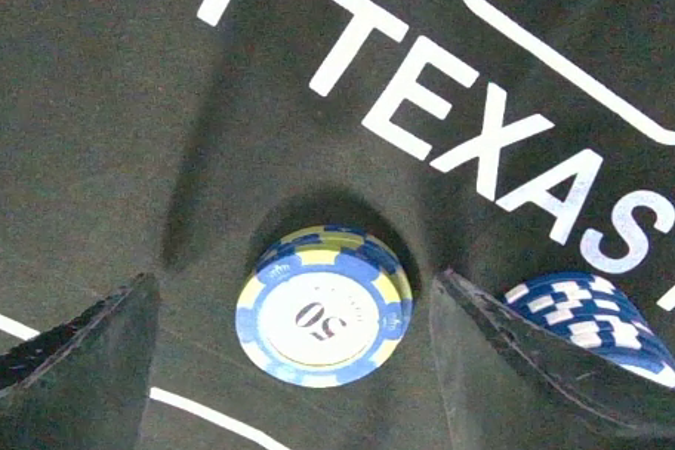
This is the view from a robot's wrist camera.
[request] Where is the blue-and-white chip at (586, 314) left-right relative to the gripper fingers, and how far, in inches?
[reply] Just about 2.6 in to the right.
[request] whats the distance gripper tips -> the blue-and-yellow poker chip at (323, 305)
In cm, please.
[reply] Approximately 0.9 cm.
